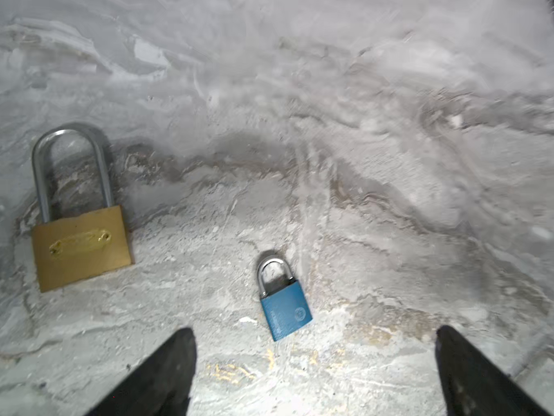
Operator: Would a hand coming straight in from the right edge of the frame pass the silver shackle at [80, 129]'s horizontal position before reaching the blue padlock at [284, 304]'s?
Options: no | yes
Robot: no
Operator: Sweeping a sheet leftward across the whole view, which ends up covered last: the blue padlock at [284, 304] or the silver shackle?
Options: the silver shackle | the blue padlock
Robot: the silver shackle
